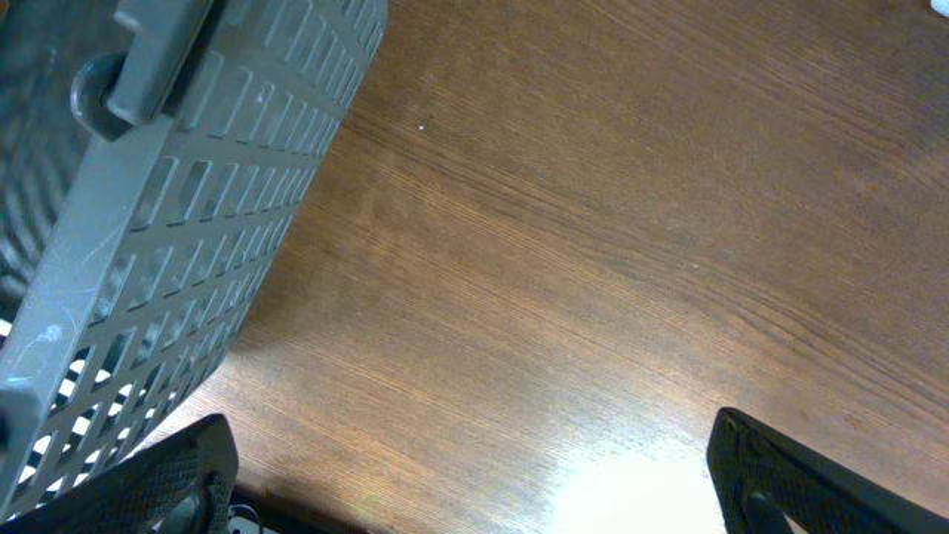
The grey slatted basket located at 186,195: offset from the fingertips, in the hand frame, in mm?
left 111 mm; up 17 mm; forward 105 mm

